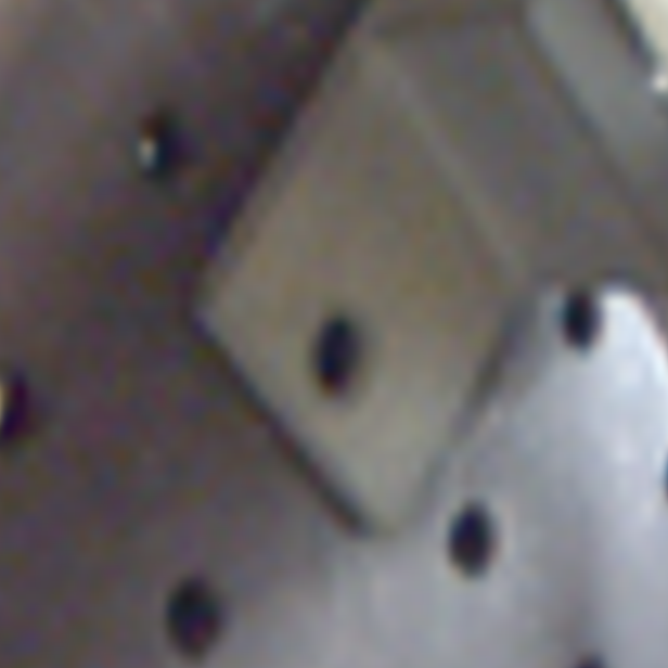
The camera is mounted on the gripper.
Pixel (x=199, y=32) — depth?
A) 5.1 inches
B) 2.8 inches
Answer: A)
Check: pixel (x=134, y=443) nearer than 2 inches to camera?
A) Yes
B) No
Answer: B)
Could you check if pixel (x=211, y=584) is closer to the camera than 11 inches?
A) Yes
B) No
Answer: A)
What's the distance to pixel (x=160, y=314) from the camera position?
A) 10.4 inches
B) 2.5 inches
C) 5.1 inches
Answer: C)
Along the viewing direction, how far away is pixel (x=32, y=173)?
A) 4.8 inches
B) 7.4 inches
Answer: A)
Give me the range from the camera to pixel (x=404, y=6).
A) 1.1 inches
B) 5.2 inches
C) 11.4 inches
D) 2.4 inches
Answer: B)
